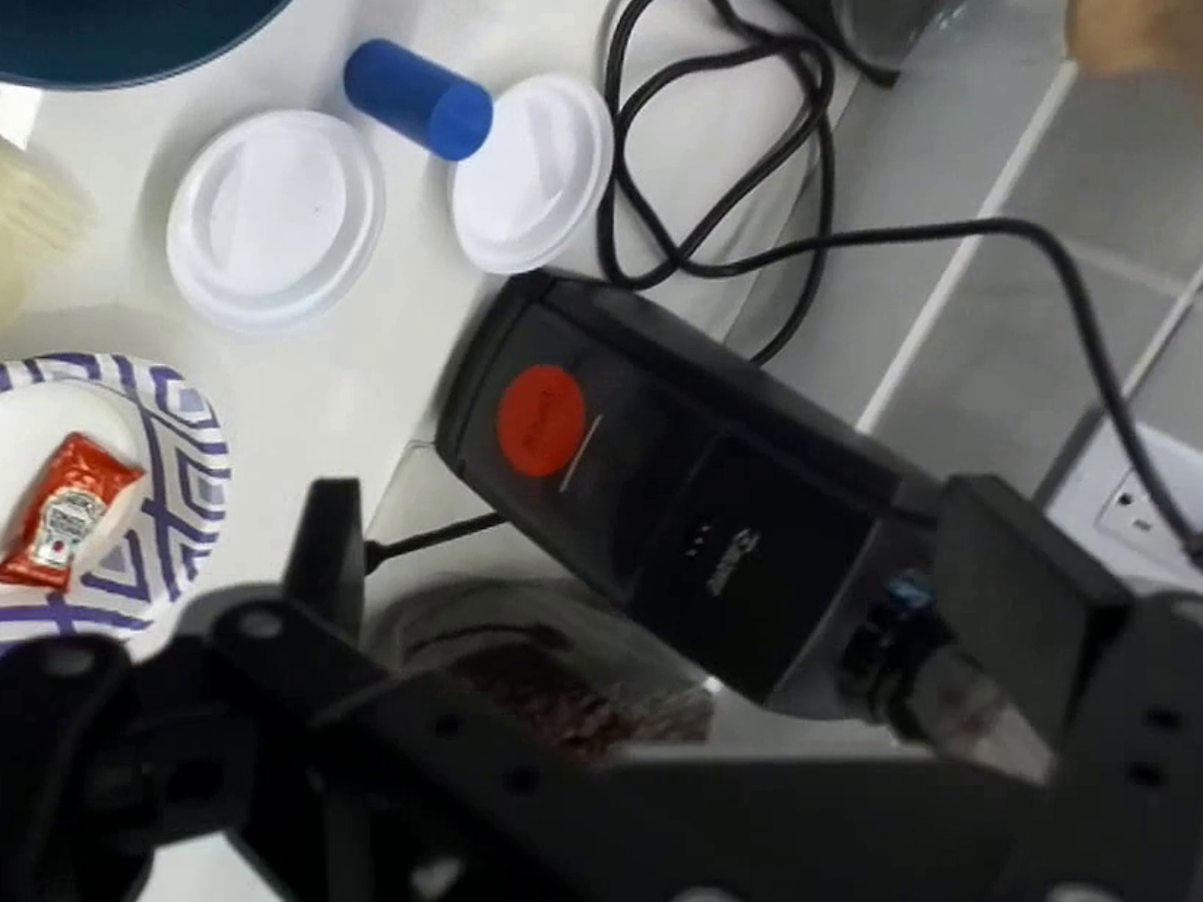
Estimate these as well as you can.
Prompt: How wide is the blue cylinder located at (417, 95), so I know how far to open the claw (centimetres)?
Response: 2.8 centimetres.

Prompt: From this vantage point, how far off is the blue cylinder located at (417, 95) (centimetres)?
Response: 39.0 centimetres.

